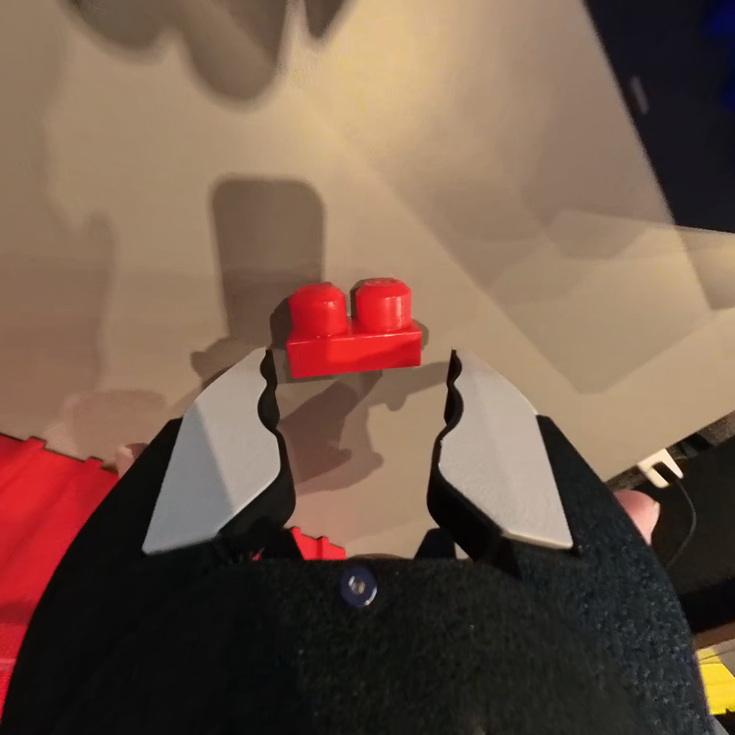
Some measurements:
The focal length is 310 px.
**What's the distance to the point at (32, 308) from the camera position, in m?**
0.149

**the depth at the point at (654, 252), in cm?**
17.0

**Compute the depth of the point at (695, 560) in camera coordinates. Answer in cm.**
30.5

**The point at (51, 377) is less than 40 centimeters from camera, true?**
yes

